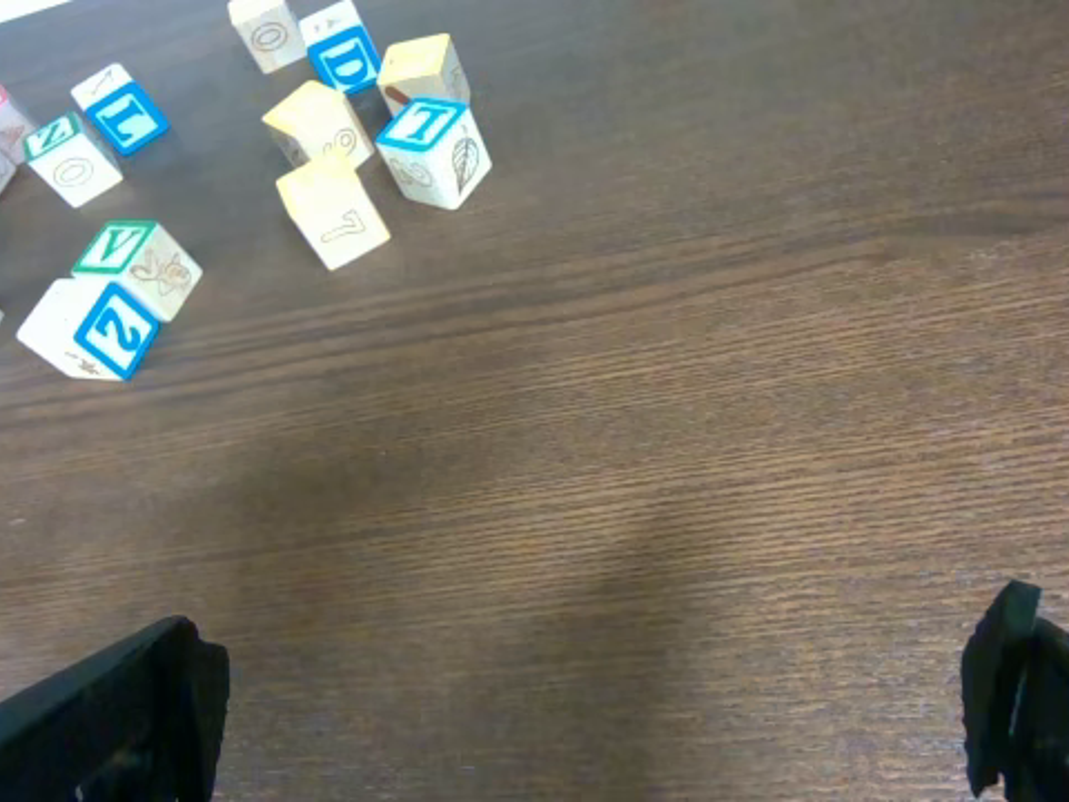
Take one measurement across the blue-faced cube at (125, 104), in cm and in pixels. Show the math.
Physical size ≈ 3.2 cm
Edges: (96, 128), (143, 91)
Apparent size = sqrt((143 - 96)^2 + (128 - 91)^2) = 60 px
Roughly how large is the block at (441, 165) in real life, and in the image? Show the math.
Physical size ≈ 4.6 cm
Edges: (410, 102), (461, 204)
Apparent size = sqrt((461 - 410)^2 + (204 - 102)^2) = 114 px
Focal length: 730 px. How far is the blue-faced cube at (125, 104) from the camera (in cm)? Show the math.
Depth = focal length * physical size / apparent size = 730 * 3.2 / 60 = 38.9 cm
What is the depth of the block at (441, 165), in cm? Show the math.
Depth = focal length * physical size / apparent size = 730 * 4.6 / 114 = 29.5 cm
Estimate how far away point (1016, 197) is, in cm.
23.9
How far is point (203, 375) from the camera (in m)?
0.287
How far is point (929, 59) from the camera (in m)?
0.285
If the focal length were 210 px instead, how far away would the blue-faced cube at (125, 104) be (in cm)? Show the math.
Depth = focal length * physical size / apparent size = 210 * 3.2 / 60 = 11.2 cm
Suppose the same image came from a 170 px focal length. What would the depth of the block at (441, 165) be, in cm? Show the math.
Depth = focal length * physical size / apparent size = 170 * 4.6 / 114 = 6.9 cm
